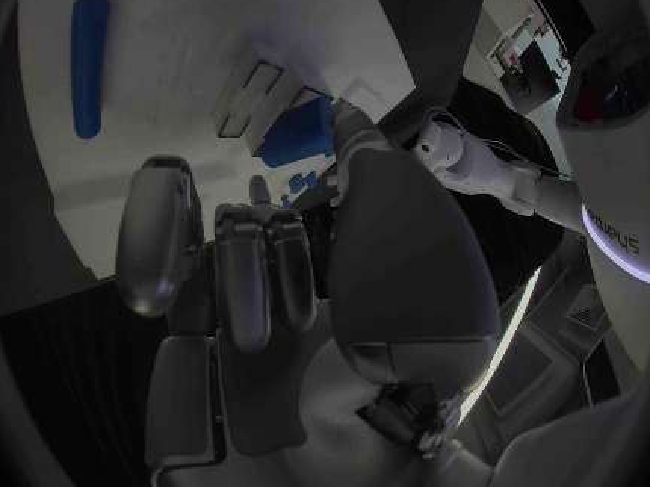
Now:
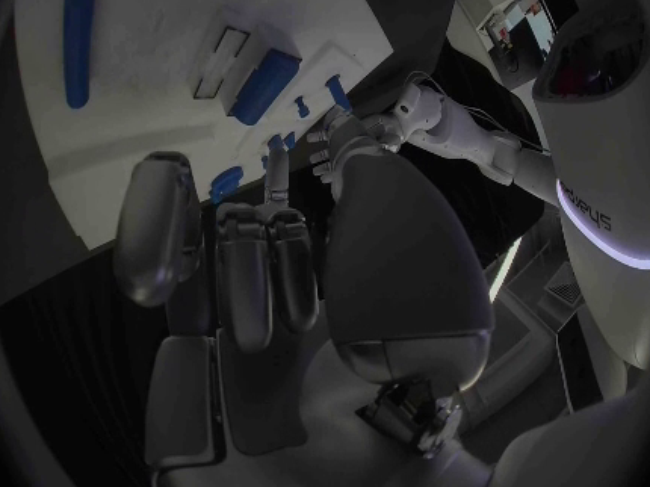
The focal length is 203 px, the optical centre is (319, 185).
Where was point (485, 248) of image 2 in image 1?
[505, 281]
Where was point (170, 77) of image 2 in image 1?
[193, 112]
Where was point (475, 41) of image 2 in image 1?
[486, 70]
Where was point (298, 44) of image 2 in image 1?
[329, 82]
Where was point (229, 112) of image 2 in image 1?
[254, 153]
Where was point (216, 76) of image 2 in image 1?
[244, 114]
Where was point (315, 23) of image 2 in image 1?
[346, 60]
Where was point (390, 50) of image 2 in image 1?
[413, 86]
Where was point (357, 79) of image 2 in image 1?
[380, 116]
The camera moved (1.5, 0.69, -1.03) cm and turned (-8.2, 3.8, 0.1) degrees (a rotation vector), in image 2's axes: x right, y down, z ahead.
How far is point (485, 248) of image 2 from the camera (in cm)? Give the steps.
Same point in image 1: (505, 281)
Lens distortion: too large to triangulate
Estimated depth ≈ 113.7 cm
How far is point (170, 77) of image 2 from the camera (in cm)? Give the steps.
Same point in image 1: (193, 112)
Lens distortion: too large to triangulate
Estimated depth ≈ 10.7 cm
